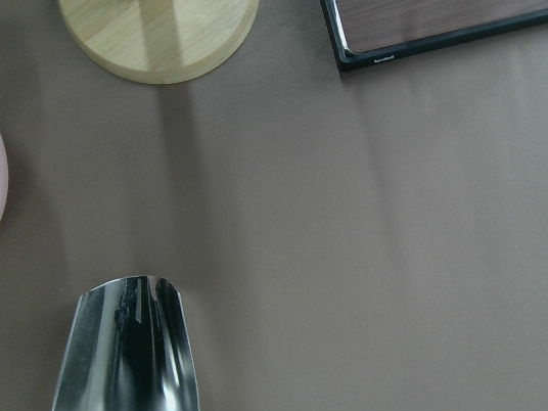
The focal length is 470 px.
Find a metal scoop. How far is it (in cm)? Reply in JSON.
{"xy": [123, 398], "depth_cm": 31.8}
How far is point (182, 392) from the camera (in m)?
0.33
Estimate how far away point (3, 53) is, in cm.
35.4
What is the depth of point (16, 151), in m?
0.35
